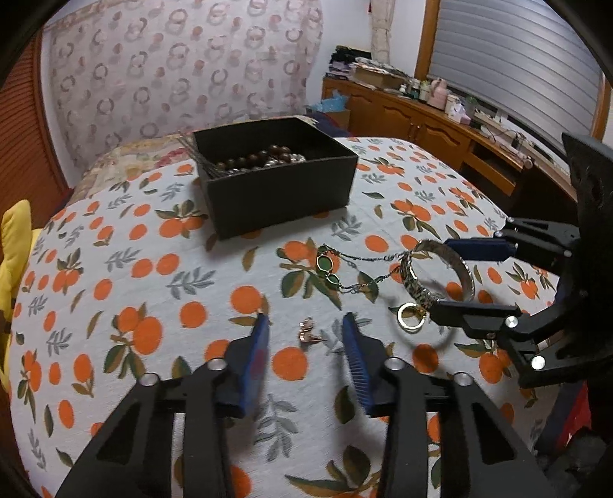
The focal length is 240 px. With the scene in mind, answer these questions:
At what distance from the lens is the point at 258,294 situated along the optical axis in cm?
15.5

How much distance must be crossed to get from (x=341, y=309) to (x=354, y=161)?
0.404 ft

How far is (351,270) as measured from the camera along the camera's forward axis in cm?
17.6

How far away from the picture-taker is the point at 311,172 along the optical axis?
175mm

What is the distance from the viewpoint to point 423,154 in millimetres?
381

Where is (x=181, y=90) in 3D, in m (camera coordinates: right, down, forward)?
(-0.977, -1.337, 1.294)

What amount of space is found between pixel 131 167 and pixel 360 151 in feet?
3.33

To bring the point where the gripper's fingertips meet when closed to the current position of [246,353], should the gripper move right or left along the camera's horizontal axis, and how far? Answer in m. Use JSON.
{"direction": "left", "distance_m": 0.023}

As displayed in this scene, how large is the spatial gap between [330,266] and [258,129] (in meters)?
0.18

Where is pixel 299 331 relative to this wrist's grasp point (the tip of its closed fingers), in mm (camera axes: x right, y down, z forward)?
(-4, 9, 10)

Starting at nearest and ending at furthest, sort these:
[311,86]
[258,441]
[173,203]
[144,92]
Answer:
[258,441] < [173,203] < [144,92] < [311,86]

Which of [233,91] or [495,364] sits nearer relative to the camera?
[495,364]

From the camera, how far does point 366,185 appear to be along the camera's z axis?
0.26 m

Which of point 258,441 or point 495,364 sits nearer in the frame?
point 258,441

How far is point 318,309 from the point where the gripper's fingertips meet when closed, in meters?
0.02

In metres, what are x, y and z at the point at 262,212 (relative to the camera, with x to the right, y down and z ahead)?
(-0.034, -0.038, 0.182)

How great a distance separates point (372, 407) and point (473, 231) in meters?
0.26

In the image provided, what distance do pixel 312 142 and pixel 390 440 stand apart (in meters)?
0.26

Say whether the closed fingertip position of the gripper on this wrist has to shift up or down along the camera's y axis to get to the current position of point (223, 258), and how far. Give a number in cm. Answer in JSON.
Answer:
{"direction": "up", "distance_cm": 3.6}

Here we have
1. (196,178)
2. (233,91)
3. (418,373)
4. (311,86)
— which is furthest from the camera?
(311,86)

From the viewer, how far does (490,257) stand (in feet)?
0.45

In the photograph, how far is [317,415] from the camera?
0.11m

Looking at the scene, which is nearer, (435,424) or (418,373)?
(418,373)

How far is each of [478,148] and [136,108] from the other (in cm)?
237.1

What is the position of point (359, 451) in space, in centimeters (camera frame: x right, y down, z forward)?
(2.9, 10.3, 9.4)

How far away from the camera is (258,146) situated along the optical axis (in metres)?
0.25

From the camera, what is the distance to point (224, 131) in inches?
8.75
